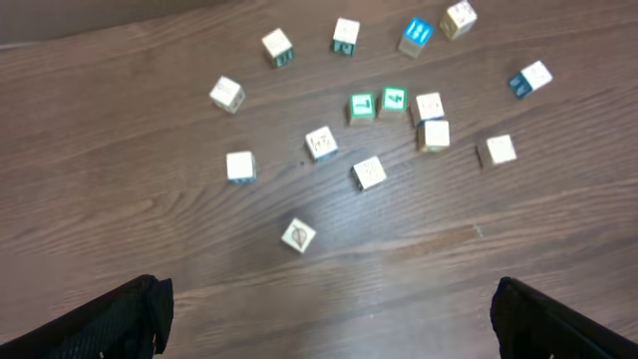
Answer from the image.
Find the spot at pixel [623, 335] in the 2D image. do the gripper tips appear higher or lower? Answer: Higher.
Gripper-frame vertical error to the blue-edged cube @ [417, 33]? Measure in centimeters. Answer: 5.9 cm up.
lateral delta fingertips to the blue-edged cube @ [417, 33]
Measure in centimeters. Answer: 12.7 cm right.
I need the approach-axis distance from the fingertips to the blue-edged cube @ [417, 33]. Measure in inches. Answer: 15.4 in.
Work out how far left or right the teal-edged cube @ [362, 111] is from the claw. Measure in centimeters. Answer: 5.3 cm right.
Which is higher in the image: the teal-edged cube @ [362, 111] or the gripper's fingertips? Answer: The teal-edged cube @ [362, 111].
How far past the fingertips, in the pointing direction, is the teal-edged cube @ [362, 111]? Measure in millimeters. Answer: 328 mm.
